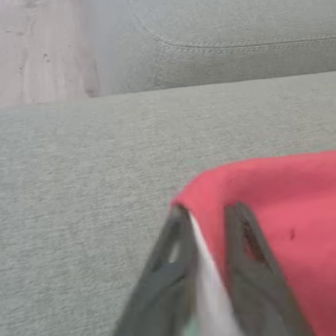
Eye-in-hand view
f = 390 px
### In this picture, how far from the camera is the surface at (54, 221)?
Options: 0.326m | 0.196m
0.196m

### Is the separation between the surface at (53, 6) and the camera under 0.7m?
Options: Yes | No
No

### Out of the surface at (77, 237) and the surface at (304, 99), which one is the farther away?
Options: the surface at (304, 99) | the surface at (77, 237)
the surface at (304, 99)

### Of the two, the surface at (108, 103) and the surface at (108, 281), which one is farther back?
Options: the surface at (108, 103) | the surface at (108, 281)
the surface at (108, 103)

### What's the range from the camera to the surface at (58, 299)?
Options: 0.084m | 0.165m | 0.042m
0.165m

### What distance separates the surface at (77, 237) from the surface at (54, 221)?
0.016m

